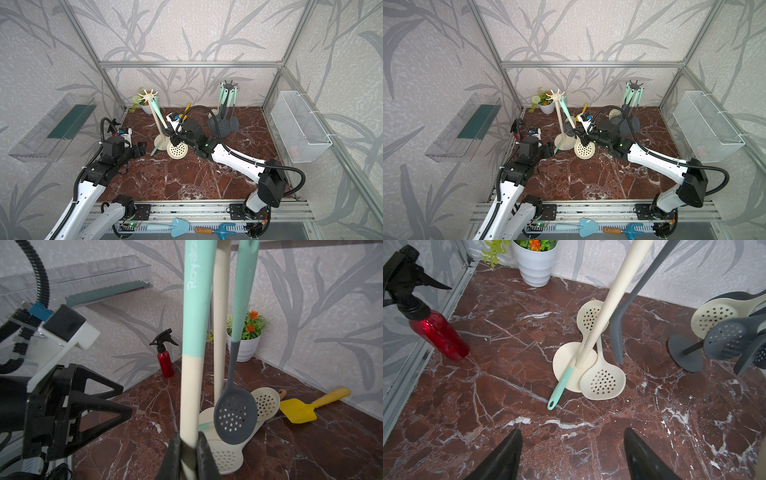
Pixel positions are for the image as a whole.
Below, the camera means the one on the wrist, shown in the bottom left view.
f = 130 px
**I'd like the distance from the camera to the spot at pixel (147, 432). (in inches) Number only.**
16.4

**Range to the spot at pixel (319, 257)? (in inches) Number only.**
13.2

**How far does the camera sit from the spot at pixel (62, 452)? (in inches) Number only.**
5.4

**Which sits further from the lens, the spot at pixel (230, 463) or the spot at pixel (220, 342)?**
spot at pixel (230, 463)

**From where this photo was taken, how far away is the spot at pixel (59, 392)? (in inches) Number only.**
6.4

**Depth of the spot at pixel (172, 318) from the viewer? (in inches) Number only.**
24.9

